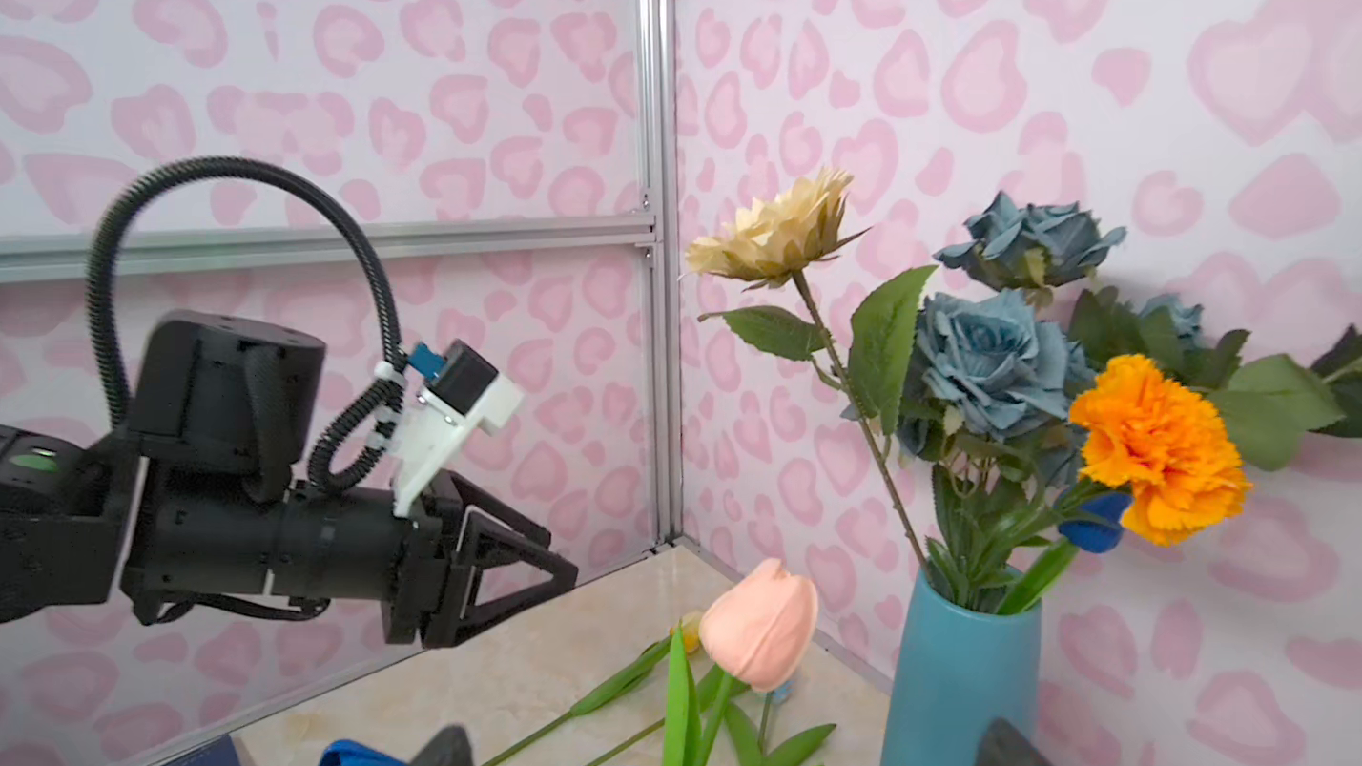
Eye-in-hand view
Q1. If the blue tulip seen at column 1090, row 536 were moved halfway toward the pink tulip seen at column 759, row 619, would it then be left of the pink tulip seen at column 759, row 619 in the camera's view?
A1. No

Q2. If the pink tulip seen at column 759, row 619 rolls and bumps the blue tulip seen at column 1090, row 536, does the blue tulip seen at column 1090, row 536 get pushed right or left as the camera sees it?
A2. Right

